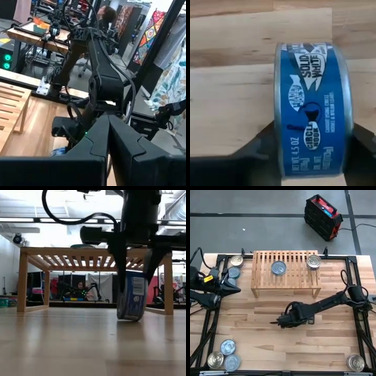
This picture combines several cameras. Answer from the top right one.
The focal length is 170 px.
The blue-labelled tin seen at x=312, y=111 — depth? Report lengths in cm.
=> 7.3
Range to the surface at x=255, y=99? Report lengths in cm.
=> 16.1
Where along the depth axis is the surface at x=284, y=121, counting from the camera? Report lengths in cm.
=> 7.5
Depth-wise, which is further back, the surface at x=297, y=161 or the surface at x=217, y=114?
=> surface at x=217, y=114
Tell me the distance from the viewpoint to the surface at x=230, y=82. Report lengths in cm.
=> 16.2
